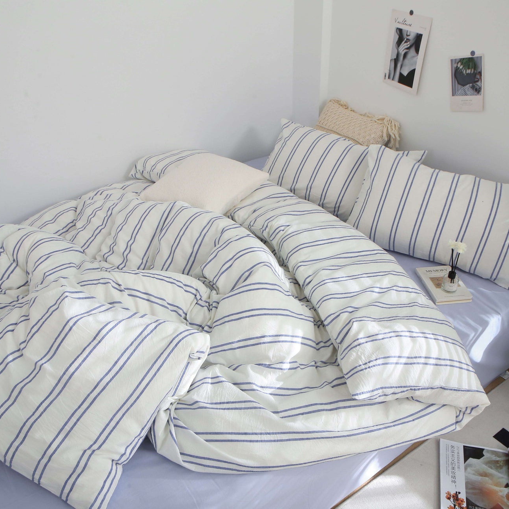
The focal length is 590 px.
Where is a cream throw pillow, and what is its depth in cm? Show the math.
Location: (207, 183)
Edges: (140, 194), (268, 176)
Size in pixels = sqrt((268 - 140)^2 + (194 - 176)^2) = 129 px
Real size ≈ 49.5 cm
Depth = focal length * real size / size in pixels = 590 * 49.5 / 129 = 226.4 cm
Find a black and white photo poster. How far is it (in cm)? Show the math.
Location: (406, 50)
Edges: (402, 88), (410, 14)
Size in pixels = sqrt((410 - 402)^2 + (88 - 14)^2) = 74 px
Real size ≈ 30.0 cm
Depth = focal length * real size / size in pixels = 590 * 30.0 / 74 = 239.2 cm
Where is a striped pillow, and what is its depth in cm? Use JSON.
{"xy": [453, 216], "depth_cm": 199.4}
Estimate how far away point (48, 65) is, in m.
2.207
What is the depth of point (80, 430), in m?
1.384
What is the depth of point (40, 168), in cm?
234.4
